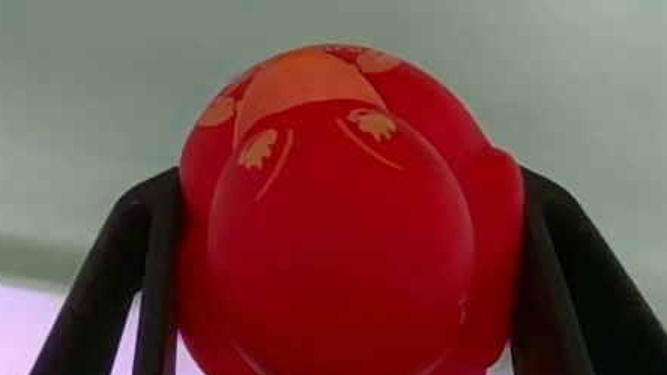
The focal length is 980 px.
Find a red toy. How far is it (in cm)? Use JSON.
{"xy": [352, 189], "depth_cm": 9.2}
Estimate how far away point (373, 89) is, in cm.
9.9
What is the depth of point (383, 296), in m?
0.093
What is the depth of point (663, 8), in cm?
18.2
